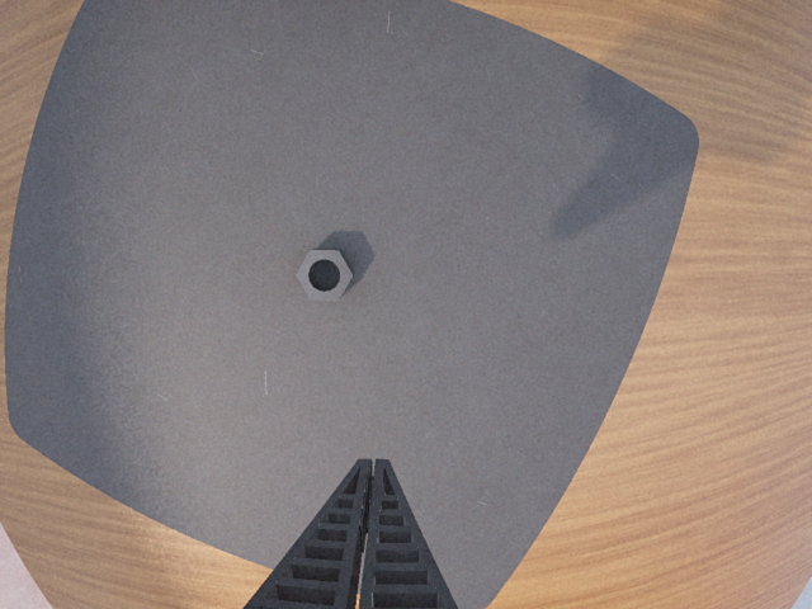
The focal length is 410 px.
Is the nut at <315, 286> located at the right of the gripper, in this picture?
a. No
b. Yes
a
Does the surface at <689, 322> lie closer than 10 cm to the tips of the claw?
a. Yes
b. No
b
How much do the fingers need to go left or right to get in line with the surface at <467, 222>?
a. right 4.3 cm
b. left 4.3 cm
a
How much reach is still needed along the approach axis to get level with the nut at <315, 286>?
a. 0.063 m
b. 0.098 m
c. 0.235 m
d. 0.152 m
b
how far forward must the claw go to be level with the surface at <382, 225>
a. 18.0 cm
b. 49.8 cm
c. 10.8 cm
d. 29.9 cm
c
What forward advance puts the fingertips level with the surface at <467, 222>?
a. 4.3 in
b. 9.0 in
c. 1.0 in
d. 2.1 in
a
